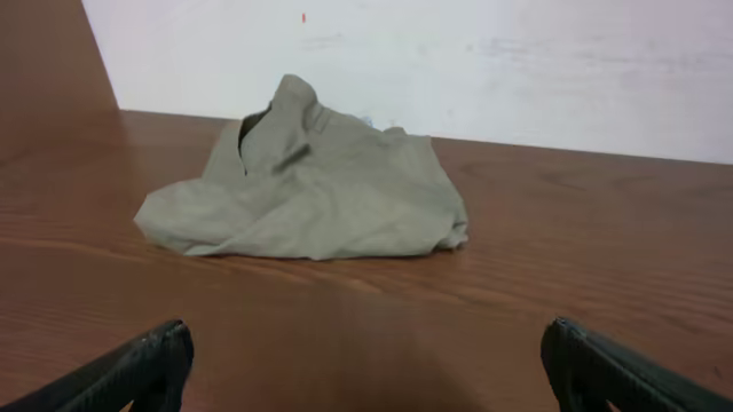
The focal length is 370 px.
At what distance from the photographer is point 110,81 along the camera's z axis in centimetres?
64.5

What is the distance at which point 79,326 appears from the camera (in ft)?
0.93

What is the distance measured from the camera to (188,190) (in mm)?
350

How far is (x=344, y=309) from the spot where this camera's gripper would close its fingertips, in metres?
0.22

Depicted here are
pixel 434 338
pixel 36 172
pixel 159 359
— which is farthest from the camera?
pixel 36 172

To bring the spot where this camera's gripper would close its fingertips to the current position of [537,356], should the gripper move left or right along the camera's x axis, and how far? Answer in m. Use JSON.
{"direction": "right", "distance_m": 0.127}

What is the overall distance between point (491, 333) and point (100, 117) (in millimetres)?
705

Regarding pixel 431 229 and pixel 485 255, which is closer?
pixel 431 229

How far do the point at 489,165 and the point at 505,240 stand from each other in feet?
0.57

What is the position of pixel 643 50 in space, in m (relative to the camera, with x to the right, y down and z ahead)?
(0.378, -0.215, 0.509)

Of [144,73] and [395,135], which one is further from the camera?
[144,73]

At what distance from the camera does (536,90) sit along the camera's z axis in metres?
0.56

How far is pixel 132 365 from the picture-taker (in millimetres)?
72

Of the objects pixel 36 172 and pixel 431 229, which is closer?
pixel 431 229

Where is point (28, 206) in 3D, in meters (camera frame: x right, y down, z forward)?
(-0.383, 0.000, 0.412)

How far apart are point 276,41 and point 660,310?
58.0cm

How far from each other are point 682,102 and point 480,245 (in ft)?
1.38

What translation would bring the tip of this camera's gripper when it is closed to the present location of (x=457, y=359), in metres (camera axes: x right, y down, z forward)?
(0.065, 0.079, 0.177)

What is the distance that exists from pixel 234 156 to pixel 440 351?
0.992ft

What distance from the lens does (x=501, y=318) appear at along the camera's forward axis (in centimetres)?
30.7

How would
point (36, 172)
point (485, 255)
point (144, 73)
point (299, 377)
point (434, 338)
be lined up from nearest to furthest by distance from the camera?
point (299, 377) → point (434, 338) → point (485, 255) → point (36, 172) → point (144, 73)

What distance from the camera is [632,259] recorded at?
0.38 metres

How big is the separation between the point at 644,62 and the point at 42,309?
0.74m

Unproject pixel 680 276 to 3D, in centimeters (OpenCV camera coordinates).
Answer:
(30.1, 6.8, 35.7)

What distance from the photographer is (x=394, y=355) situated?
274 millimetres

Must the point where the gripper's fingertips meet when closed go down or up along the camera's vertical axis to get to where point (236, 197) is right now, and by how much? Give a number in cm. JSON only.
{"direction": "up", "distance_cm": 4.2}

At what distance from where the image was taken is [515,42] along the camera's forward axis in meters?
0.53
